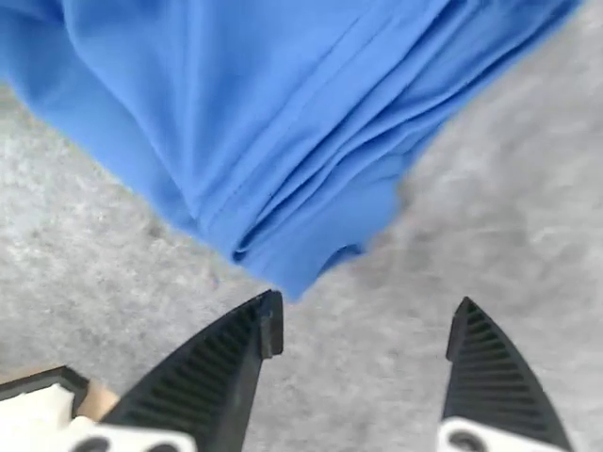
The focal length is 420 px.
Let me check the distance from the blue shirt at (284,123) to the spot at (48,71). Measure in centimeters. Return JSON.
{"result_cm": 8.4}
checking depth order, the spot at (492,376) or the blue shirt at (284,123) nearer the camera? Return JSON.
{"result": "spot at (492,376)"}
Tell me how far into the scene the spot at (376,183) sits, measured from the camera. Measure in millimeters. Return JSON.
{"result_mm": 161}
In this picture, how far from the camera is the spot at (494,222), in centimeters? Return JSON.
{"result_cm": 18.7}
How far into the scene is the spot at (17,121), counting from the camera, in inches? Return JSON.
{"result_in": 6.1}
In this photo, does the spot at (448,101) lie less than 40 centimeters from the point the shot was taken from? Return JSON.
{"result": true}
